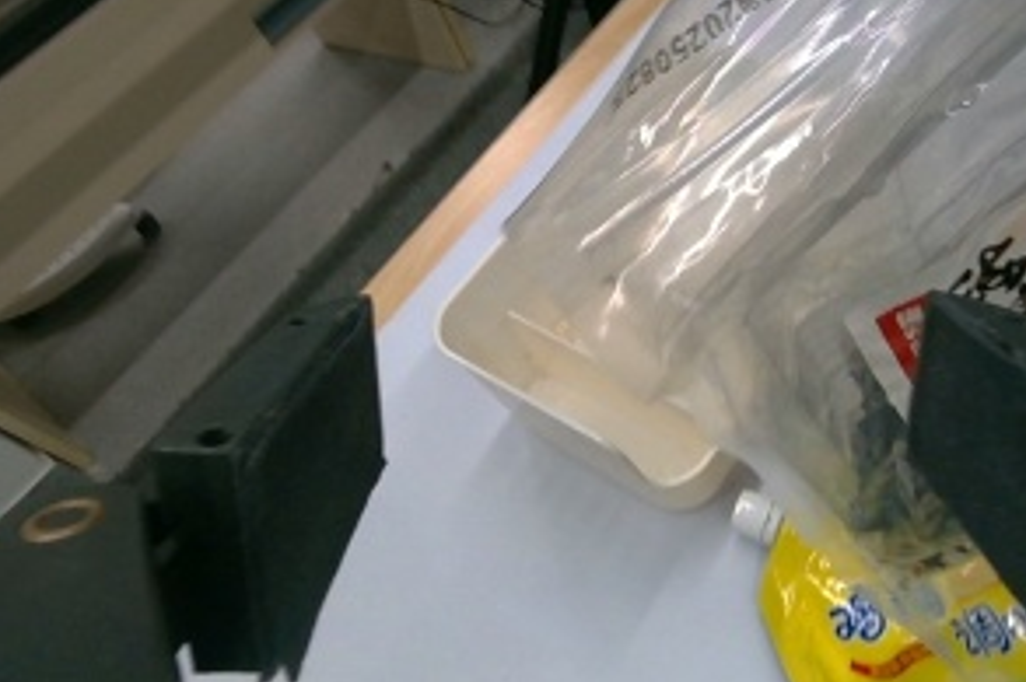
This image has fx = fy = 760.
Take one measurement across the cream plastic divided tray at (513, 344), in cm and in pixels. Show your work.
Actual size ~ 15.4 cm
Edge pixels: (459, 288), (698, 504)
Size in pixels = sqrt((698 - 459)**2 + (504 - 288)**2) = 322 px
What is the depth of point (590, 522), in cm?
38.1
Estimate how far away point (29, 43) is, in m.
0.873
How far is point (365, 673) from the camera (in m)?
0.370
